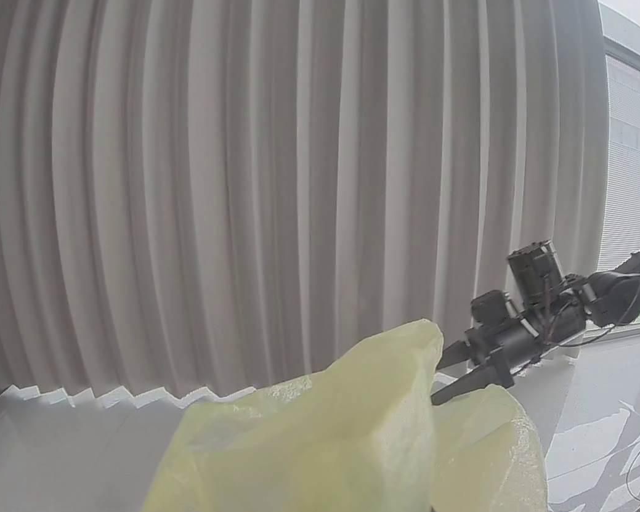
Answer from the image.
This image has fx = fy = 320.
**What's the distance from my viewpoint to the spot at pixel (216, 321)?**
1.35 meters

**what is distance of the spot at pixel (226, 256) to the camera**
1.36 meters

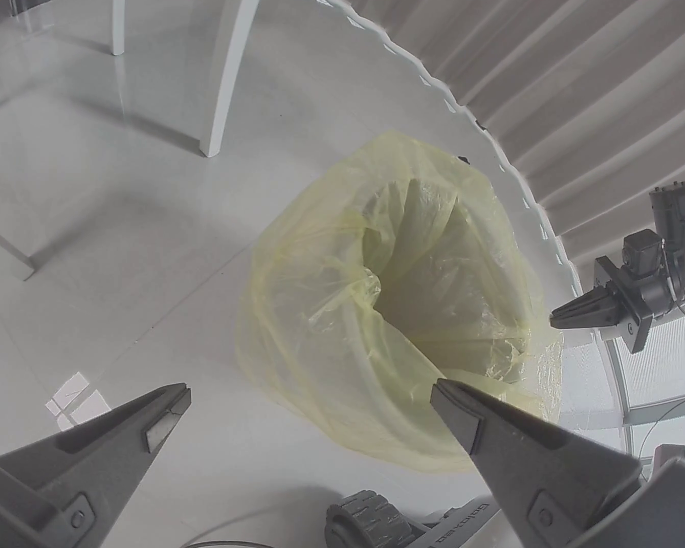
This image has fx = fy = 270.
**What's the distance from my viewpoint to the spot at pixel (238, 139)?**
0.42 meters

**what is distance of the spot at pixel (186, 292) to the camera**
0.31 meters

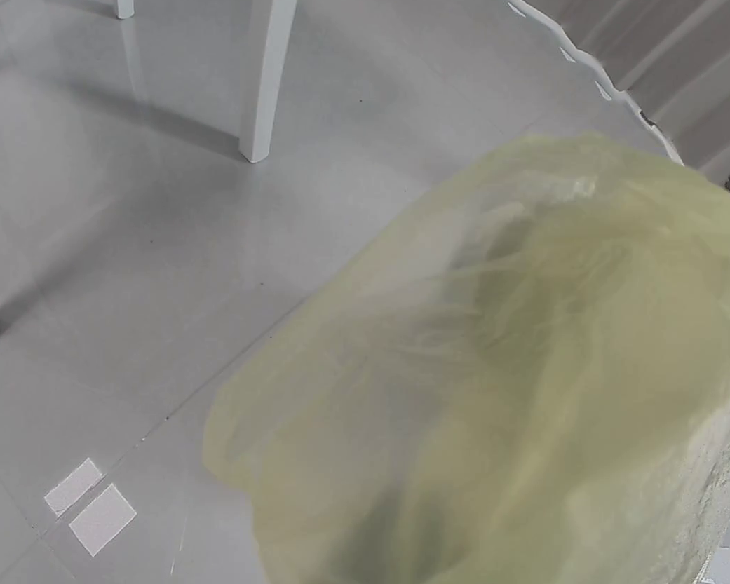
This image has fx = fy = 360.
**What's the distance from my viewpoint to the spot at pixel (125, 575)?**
0.22 meters

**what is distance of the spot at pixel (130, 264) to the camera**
0.32 meters

